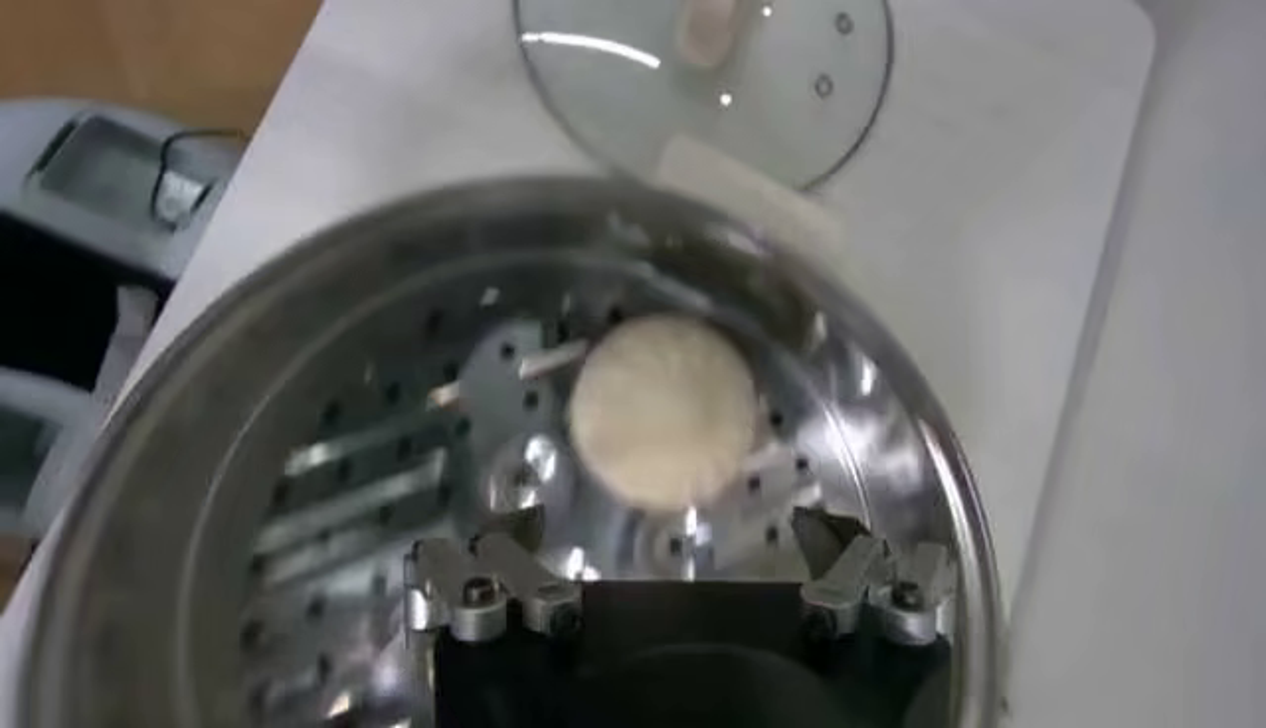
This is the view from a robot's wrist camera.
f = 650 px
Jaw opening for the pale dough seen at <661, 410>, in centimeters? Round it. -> 7
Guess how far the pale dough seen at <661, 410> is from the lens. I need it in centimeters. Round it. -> 24
